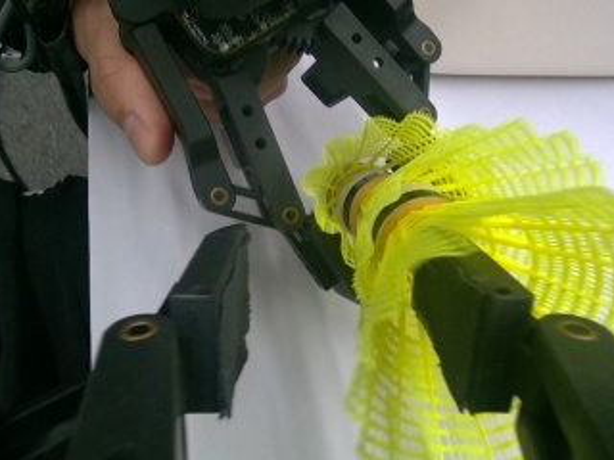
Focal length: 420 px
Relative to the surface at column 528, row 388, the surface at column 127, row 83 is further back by 2.4 in.
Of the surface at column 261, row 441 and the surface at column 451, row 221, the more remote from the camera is the surface at column 261, row 441.
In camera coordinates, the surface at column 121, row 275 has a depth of 7.1 in.
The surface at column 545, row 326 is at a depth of 2.5 in.
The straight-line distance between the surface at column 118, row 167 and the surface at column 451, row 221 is 6.6 in.
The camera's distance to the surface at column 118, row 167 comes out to 7.9 in.
